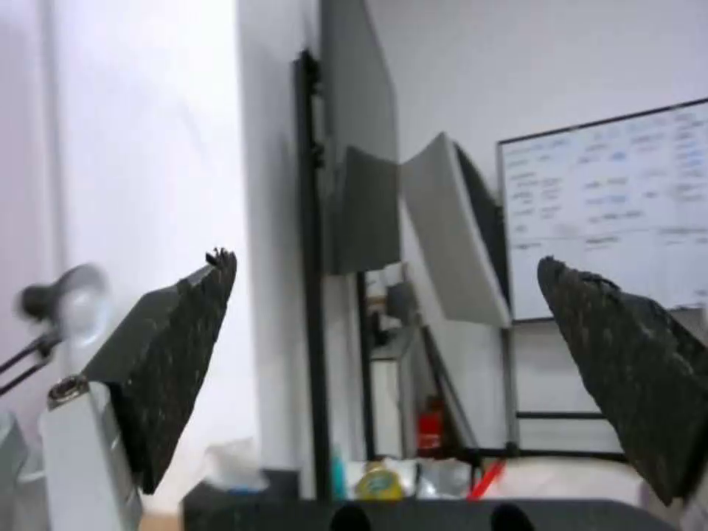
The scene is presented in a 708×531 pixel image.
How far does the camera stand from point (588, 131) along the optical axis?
236.5 centimetres

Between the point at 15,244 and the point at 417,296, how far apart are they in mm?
2364

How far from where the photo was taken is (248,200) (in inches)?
31.16

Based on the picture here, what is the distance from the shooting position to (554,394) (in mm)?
2617

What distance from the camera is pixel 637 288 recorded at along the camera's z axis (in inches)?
91.31

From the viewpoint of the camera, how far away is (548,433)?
2612mm

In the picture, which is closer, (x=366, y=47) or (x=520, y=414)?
(x=366, y=47)

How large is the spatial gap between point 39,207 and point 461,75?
101.25 inches

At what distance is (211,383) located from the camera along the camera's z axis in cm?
81.2

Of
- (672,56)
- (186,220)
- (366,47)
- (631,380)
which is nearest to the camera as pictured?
(631,380)

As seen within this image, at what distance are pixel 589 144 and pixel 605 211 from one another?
1.152 ft

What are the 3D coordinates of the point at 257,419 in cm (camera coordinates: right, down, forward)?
(-21.8, 25.4, 78.6)

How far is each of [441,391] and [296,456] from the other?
2014mm

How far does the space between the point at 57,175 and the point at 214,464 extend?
2.283 ft

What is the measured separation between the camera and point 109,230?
0.87 meters

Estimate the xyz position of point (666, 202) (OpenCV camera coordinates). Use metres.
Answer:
(1.978, -0.302, 2.273)

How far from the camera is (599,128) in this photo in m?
2.35

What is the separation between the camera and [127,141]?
33.28 inches

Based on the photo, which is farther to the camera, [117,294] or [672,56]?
[672,56]

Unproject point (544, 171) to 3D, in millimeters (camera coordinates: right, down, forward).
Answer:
(1284, -481, 2438)

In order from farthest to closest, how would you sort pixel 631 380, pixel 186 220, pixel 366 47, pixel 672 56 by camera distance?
pixel 672 56 → pixel 366 47 → pixel 186 220 → pixel 631 380

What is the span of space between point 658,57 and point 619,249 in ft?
3.16

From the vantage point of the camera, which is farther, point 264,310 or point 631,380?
point 264,310
